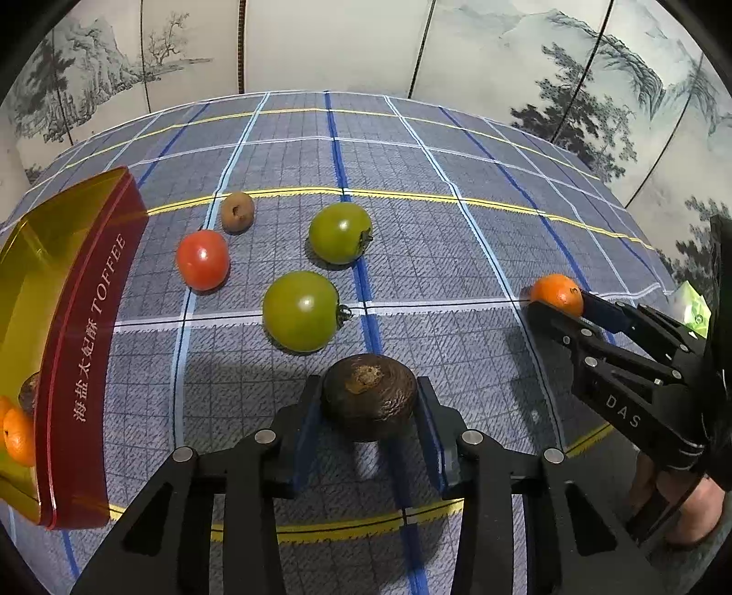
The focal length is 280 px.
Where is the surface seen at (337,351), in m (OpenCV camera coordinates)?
(-0.014, 0.021, 0.139)

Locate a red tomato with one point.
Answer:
(202, 259)

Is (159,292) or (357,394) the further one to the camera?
(159,292)

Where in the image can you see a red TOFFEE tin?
[92,320]

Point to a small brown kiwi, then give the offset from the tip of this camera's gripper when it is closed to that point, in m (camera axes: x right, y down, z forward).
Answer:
(237, 211), offset (-0.082, -0.097, 0.028)

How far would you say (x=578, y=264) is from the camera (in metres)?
0.218

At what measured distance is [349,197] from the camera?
206 mm

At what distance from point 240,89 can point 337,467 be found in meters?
0.897

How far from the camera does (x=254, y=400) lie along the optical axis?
119 mm

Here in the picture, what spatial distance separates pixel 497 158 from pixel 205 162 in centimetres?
35.7

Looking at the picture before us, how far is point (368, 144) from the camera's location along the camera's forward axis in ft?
0.874

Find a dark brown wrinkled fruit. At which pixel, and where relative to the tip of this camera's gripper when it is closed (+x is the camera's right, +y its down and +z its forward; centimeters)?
[369, 396], offset (0.2, -0.2, -2.7)

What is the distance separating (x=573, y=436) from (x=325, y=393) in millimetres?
154

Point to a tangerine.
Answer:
(18,434)

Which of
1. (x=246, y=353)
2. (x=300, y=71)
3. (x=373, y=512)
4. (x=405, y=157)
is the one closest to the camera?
(x=373, y=512)

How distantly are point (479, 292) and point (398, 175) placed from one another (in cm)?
13.6

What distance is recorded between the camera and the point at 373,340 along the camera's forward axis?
145 mm

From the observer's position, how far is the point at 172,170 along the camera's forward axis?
0.683 feet

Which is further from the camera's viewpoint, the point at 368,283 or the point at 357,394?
the point at 368,283

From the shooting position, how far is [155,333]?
125 mm

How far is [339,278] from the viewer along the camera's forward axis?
16.3 centimetres

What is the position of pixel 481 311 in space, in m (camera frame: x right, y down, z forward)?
(0.072, 0.001, 0.166)
